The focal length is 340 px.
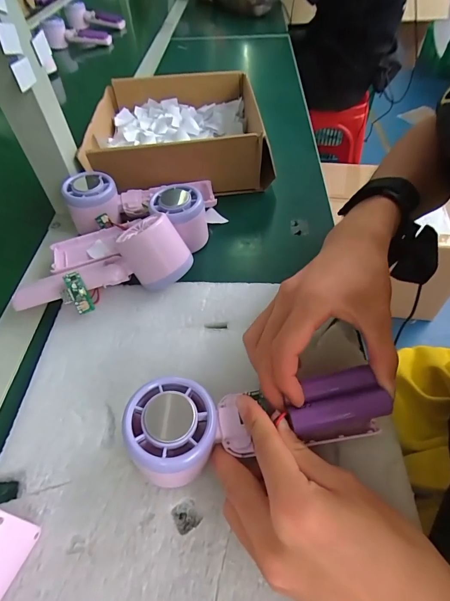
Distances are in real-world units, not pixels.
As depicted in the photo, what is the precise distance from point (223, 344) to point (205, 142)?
22.8cm

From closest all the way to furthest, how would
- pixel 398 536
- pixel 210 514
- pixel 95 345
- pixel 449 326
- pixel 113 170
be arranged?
pixel 398 536 → pixel 210 514 → pixel 95 345 → pixel 113 170 → pixel 449 326

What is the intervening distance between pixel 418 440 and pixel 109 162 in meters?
0.45

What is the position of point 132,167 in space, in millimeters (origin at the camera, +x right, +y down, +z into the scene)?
(-107, -153, 398)

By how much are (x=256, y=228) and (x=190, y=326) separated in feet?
0.52

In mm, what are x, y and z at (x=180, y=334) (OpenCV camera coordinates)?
(-40, 30, 302)

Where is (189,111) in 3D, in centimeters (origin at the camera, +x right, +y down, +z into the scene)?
(-5.3, -28.5, 51.9)

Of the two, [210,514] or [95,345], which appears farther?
[95,345]

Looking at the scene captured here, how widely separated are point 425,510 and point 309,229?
0.986 feet

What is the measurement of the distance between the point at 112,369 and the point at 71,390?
35mm

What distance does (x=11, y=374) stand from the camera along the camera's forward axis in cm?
29.2

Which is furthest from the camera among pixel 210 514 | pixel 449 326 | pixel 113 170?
pixel 449 326

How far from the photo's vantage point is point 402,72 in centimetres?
119.8

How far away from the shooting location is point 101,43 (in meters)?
0.85

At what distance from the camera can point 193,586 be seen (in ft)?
0.65

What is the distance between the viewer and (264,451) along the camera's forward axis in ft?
0.64

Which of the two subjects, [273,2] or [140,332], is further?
[273,2]

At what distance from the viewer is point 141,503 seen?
0.23 m

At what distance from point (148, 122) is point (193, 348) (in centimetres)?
37.0

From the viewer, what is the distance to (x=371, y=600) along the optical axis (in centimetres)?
14.6

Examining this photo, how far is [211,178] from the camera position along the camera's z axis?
0.42m

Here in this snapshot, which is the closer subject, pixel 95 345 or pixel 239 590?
pixel 239 590

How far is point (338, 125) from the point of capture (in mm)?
1313
